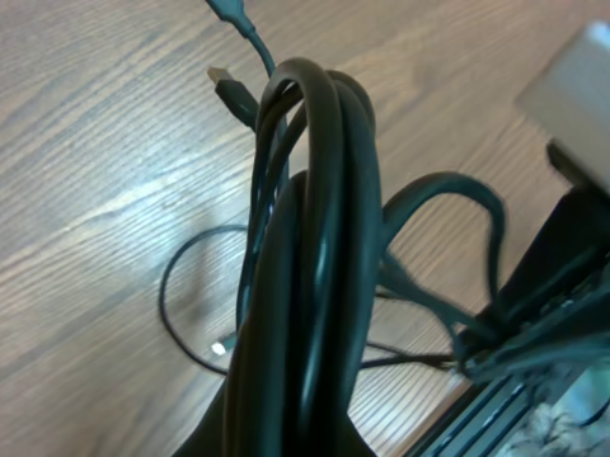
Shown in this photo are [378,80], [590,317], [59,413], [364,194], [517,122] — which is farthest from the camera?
[517,122]

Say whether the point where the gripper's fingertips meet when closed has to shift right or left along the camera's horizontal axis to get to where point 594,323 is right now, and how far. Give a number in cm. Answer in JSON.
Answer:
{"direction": "right", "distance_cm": 9.8}

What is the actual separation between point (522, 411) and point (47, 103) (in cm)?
56.5

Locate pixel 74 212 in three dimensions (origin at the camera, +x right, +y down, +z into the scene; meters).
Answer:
(-0.202, -0.014, 0.350)

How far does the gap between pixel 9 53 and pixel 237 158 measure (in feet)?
0.717

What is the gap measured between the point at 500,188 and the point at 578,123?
43.9cm

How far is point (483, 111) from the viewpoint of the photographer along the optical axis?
1.679ft

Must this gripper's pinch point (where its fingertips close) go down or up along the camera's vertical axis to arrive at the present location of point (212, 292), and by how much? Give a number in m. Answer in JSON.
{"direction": "down", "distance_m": 0.026}

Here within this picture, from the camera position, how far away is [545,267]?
0.148m

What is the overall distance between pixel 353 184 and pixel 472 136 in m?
0.482

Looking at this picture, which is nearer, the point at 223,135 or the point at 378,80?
the point at 223,135

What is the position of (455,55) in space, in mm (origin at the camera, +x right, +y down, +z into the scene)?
(182, -211, 509)

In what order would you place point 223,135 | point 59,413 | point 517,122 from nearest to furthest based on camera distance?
point 59,413, point 223,135, point 517,122

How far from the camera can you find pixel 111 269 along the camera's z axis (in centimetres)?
35.5

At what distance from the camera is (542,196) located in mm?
524

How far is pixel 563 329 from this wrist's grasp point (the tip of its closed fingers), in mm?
103

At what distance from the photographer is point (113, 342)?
348 mm

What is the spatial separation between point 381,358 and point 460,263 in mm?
142

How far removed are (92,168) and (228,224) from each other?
131 millimetres

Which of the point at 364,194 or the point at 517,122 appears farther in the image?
the point at 517,122

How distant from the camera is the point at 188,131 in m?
0.392

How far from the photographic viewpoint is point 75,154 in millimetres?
357

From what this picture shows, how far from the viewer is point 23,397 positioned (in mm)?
321

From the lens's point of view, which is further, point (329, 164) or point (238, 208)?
point (238, 208)

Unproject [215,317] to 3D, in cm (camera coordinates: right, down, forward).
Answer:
(-8.3, 8.3, 37.9)

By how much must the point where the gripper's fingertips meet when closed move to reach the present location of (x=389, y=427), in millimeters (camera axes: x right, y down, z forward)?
(90, 168, 325)

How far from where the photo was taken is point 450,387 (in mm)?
449
